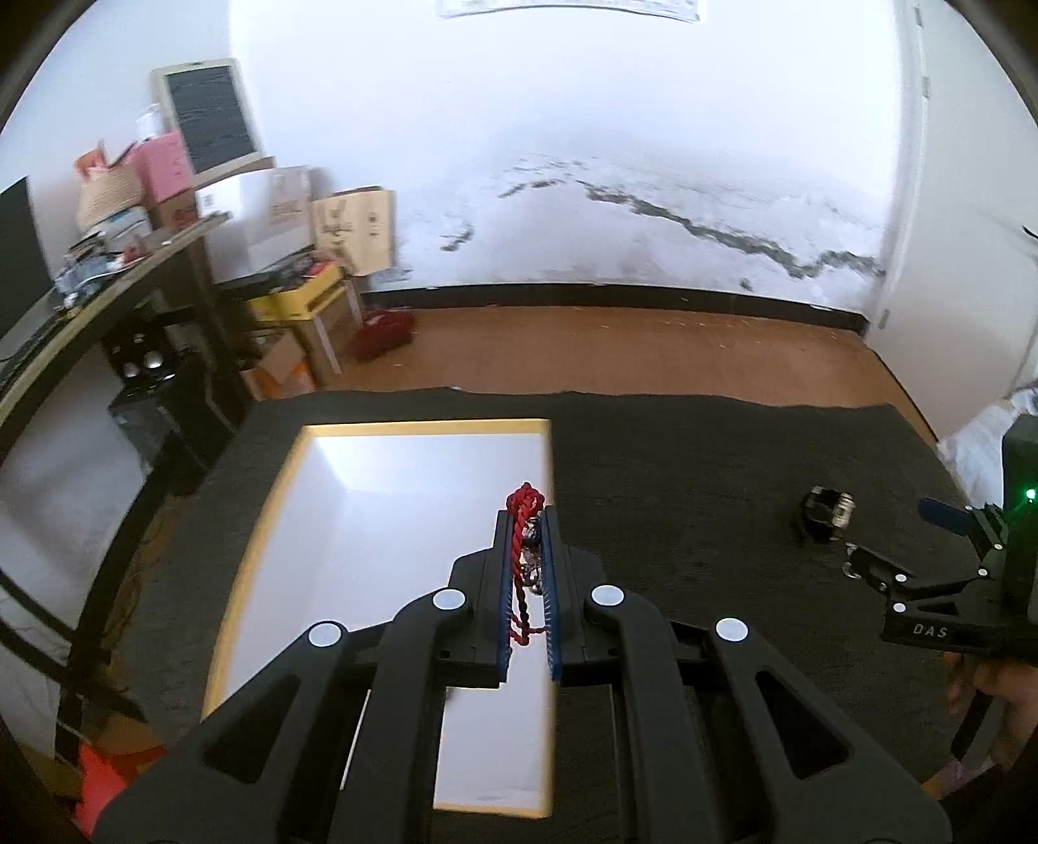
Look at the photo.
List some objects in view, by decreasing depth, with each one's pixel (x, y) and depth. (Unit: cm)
brown cardboard box: [356, 227]; 128.6 cm
brown cardboard box: [325, 337]; 127.6 cm
yellow box: [296, 304]; 110.6 cm
brown cardboard box: [283, 371]; 107.8 cm
white cardboard box: [270, 221]; 100.5 cm
white board: [359, 523]; 40.1 cm

